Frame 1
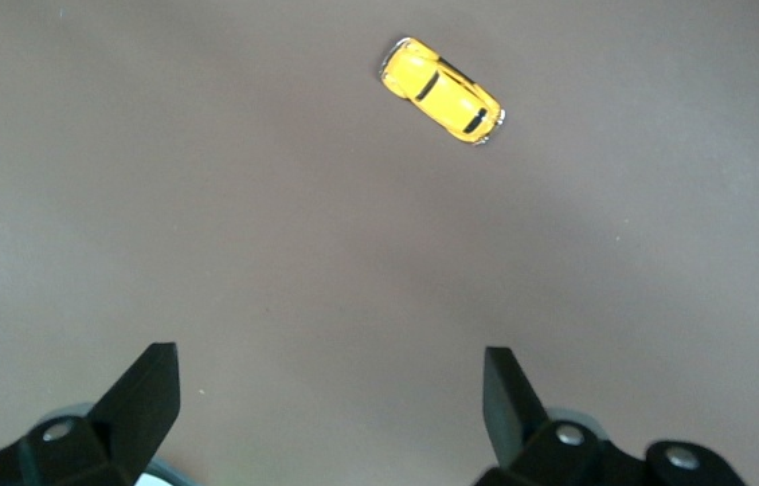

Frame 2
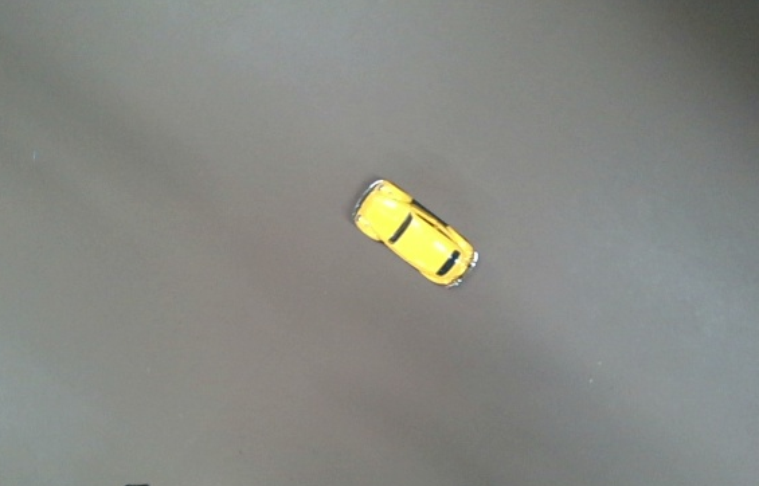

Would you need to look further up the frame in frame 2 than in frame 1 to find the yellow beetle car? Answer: no
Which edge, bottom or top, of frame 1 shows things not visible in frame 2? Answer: bottom
